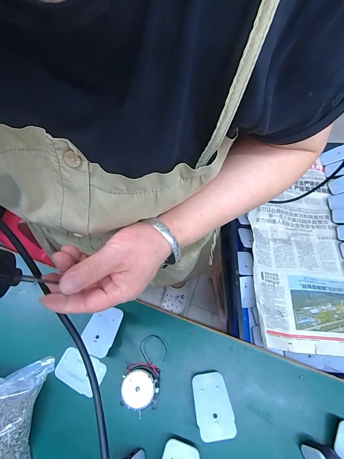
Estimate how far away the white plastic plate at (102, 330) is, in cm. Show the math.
Endpoints: (115, 307), (89, 355)
True size ≈ 7.8 cm
Size in the image = sqrt((115 - 89)^2 + (355 - 307)^2) = 55 px
Focal length ≈ 250 px
Distance from the camera = focal length * true size / size in the image = 250 * 7.8 / 55 = 35.5 cm
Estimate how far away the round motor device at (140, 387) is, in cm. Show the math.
Endpoints: (140, 362), (140, 418)
True size ≈ 7.5 cm
Size in the image = 418 - 362 = 56 px
Distance from the camera = focal length * true size / size in the image = 250 * 7.5 / 56 = 33.5 cm
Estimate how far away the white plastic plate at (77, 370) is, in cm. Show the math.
Endpoints: (60, 358), (101, 382)
True size ≈ 7.0 cm
Size in the image = sqrt((101 - 60)^2 + (382 - 358)^2) = 48 px
Distance from the camera = focal length * true size / size in the image = 250 * 7.0 / 48 = 36.5 cm
